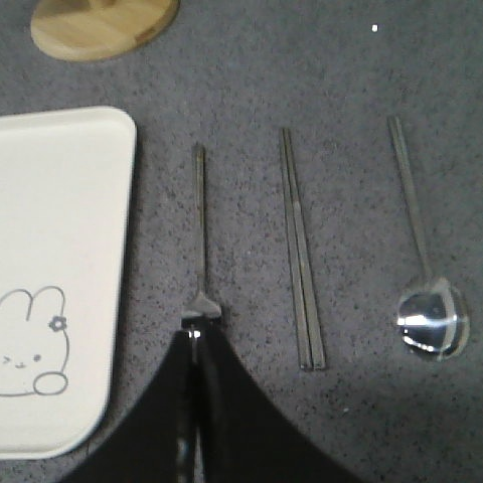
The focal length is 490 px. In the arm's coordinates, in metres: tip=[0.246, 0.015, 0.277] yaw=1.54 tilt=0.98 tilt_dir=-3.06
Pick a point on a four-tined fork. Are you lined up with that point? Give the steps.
Four-tined fork: pixel (199, 236)
Where the gripper would land if lowered straight down: (255, 481)
Gap right in the image ~ -0.025 m
Gap up in the image ~ 0.146 m
Image right, in the arm's axes = (cos(yaw), sin(yaw)) = (cos(1.54), sin(1.54)) = (0.031, 1.000)
Image up, in the arm's axes = (-sin(yaw), cos(yaw)) = (-1.000, 0.031)
Move = gap right * image right + gap up * image up = -0.025 * (0.031, 1.000) + 0.146 * (-1.000, 0.031) = (-0.147, -0.020) m
New position = tip + move = (0.246, 0.015) + (-0.147, -0.020) = (0.099, -0.005) m
Length of the move = sqrt((-0.147)**2 + (-0.020)**2) = 0.148 m
Lined up (within 0.02 m)? 0.148 >= 0.02, so no
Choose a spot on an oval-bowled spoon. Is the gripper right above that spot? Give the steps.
Oval-bowled spoon: pixel (421, 252)
Where the gripper would land if lowered straight down: (255, 481)
Gap right in the image ~ 0.110 m
Gap up in the image ~ 0.121 m
Image right, in the arm's axes = (cos(yaw), sin(yaw)) = (cos(1.54), sin(1.54)) = (0.031, 1.000)
Image up, in the arm's axes = (-sin(yaw), cos(yaw)) = (-1.000, 0.031)
Move = gap right * image right + gap up * image up = 0.110 * (0.031, 1.000) + 0.121 * (-1.000, 0.031) = (-0.118, 0.114) m
New position = tip + move = (0.246, 0.015) + (-0.118, 0.114) = (0.128, 0.129) m
Length of the move = sqrt((-0.118)**2 + 0.114**2) = 0.164 m
Lined up (within 0.02 m)? 0.164 >= 0.02, so no
